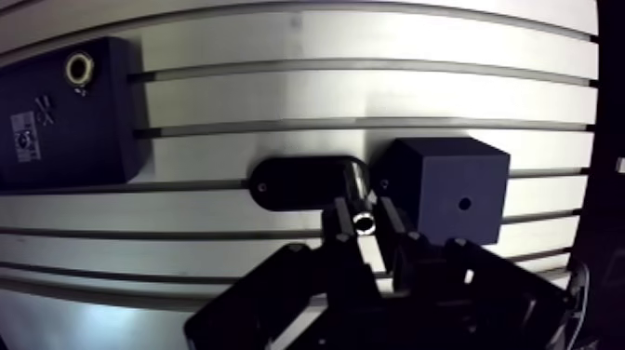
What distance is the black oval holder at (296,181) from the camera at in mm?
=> The depth is 294 mm.
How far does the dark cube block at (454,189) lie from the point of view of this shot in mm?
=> The depth is 240 mm.
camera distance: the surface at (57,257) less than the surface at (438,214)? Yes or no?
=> No
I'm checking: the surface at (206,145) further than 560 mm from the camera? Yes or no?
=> No
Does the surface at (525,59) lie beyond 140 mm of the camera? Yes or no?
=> Yes
